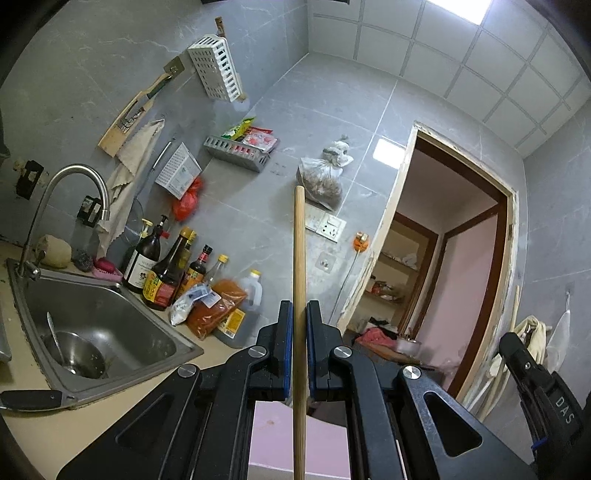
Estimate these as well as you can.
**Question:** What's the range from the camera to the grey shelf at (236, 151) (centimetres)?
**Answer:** About 75.5 cm.

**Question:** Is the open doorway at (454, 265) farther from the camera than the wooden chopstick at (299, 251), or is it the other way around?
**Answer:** The open doorway, it's more distant.

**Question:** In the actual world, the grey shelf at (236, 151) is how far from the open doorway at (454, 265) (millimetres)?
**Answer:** That's roughly 1792 mm.

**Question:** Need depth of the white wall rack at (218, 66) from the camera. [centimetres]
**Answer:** 47.4 cm.

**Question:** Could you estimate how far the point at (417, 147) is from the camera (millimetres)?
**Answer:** Close to 1007 mm.

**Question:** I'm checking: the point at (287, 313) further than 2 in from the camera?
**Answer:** yes

